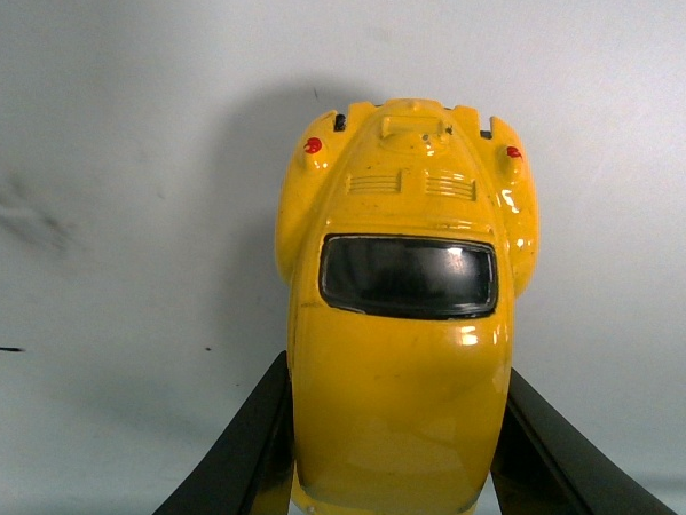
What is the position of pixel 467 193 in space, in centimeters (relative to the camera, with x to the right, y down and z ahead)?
(2.0, -1.0, 7.3)

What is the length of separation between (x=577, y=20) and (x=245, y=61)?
0.08 meters

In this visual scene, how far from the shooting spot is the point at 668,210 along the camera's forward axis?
0.393 feet

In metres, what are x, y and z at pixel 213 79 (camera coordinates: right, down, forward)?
(-0.032, -0.043, 0.111)

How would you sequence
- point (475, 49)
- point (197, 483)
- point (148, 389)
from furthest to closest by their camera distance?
point (148, 389)
point (475, 49)
point (197, 483)

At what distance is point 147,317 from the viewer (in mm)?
134

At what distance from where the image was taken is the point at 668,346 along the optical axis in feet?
0.44

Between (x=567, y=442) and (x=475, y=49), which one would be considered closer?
(x=567, y=442)

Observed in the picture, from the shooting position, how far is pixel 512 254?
78mm

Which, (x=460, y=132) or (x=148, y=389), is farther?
(x=148, y=389)

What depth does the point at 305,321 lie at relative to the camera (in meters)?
0.07

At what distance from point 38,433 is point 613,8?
0.21 meters

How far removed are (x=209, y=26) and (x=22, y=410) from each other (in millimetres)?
134

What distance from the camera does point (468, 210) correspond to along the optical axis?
0.236 ft

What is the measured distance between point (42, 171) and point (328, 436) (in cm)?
10.3

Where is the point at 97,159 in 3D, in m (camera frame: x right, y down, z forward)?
(-0.064, -0.025, 0.117)

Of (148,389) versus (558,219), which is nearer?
(558,219)

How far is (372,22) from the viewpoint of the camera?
10.6 centimetres

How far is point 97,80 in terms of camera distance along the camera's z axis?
111 mm

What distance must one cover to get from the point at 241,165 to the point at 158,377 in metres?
0.07

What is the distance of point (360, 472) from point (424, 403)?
17mm

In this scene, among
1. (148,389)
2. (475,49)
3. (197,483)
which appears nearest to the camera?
(197,483)

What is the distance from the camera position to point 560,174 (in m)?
0.12
